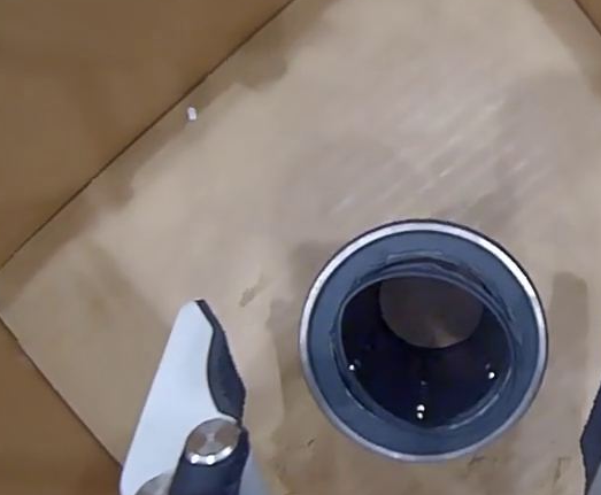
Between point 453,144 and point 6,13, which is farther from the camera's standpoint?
point 453,144

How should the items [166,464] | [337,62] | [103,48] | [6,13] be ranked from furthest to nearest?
[337,62]
[103,48]
[6,13]
[166,464]

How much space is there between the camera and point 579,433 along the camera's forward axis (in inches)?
6.34

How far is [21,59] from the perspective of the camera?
0.451ft

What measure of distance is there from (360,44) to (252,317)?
94 millimetres

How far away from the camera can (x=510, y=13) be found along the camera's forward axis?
164 mm

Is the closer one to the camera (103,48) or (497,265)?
(497,265)

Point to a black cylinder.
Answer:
(425, 341)

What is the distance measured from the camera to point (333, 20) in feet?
0.59

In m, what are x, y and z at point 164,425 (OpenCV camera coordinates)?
(-0.023, 0.030, 0.098)

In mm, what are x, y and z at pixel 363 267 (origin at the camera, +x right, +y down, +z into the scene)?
(11, 4, 107)

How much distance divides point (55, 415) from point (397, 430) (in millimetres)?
142

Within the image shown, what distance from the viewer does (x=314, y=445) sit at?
18.6 centimetres

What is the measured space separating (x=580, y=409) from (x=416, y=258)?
0.328ft

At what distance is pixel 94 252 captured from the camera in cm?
20.3

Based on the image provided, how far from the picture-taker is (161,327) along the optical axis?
0.20m

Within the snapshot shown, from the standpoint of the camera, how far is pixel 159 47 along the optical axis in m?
0.16

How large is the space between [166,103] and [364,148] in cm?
6.3
